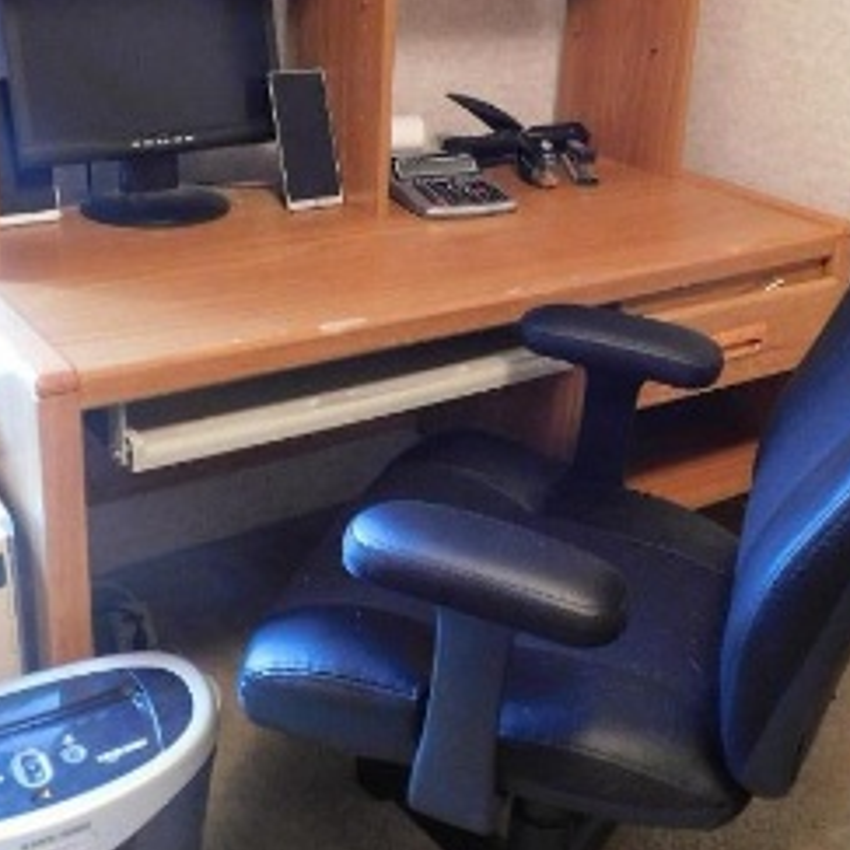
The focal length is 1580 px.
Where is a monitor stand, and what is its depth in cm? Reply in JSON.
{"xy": [155, 197], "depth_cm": 208.0}
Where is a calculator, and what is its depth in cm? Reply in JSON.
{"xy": [445, 187], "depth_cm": 214.1}
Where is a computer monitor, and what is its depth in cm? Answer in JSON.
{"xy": [138, 68], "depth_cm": 202.0}
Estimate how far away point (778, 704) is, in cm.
137.5
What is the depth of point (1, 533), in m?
1.656
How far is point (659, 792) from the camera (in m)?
1.444
